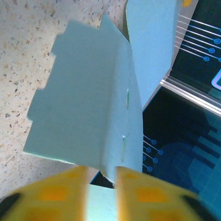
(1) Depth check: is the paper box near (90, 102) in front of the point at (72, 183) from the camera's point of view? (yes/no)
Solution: no
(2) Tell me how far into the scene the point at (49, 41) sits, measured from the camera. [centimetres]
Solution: I'd say 12.5 cm.
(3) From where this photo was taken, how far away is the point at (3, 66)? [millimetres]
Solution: It's about 104 mm away.
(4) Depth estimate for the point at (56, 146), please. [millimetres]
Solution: Around 98 mm.
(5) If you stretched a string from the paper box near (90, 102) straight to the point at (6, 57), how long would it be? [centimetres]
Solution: About 5.7 cm apart.
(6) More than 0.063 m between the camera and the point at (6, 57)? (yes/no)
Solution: yes
